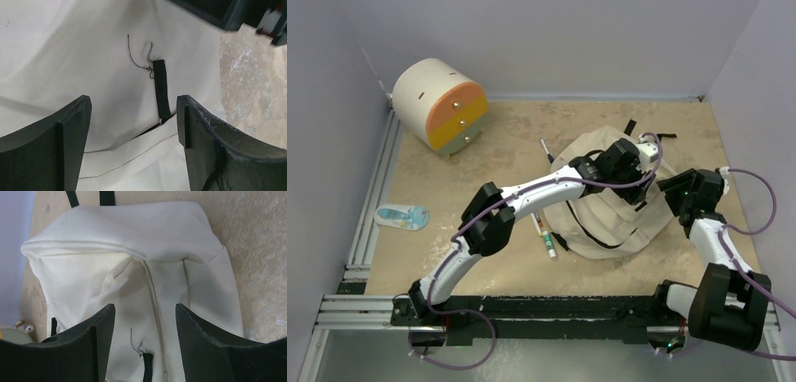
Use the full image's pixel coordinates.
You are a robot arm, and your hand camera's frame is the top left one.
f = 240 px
**how far do I still have to push forward to be even with the student bag at pixel (11, 14)**
Approximately 5.0 centimetres.

**Is the student bag at pixel (11, 14) leftward or rightward of the gripper?**
Left for the student bag at pixel (11, 14).

